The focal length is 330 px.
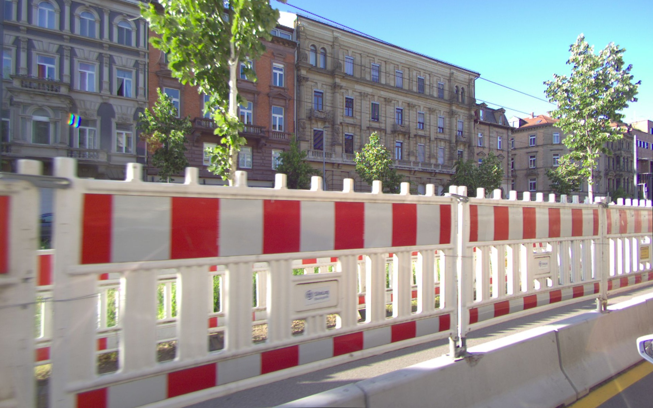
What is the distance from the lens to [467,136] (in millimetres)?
43386

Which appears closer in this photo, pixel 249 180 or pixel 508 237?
pixel 508 237

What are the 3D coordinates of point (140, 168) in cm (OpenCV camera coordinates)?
(-1399, -269, 2489)

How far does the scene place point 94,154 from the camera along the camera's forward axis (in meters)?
23.8

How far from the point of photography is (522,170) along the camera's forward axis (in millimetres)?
58649

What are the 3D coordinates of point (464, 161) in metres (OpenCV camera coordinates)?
(14.66, -4.70, 36.21)

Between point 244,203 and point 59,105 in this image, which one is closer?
point 244,203

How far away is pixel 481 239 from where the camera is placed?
2.44 meters

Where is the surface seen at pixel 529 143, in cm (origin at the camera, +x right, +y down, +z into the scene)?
(3452, -1043, 5779)

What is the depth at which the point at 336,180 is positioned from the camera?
109ft

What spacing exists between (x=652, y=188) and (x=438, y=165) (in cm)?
5980

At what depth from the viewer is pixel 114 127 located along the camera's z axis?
79.7 ft

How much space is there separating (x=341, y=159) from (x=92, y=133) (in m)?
20.3

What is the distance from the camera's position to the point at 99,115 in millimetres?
23657

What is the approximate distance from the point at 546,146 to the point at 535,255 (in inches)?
2354

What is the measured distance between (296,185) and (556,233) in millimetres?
22525

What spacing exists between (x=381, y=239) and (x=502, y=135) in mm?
52400

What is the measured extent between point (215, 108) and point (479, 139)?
47014 millimetres

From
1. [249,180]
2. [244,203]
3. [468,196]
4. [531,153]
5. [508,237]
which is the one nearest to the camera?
[244,203]

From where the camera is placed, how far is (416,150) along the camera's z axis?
39244 mm

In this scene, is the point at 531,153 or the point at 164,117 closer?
the point at 164,117

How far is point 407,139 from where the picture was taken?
3839cm

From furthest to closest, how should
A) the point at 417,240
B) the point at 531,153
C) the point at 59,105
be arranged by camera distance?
1. the point at 531,153
2. the point at 59,105
3. the point at 417,240
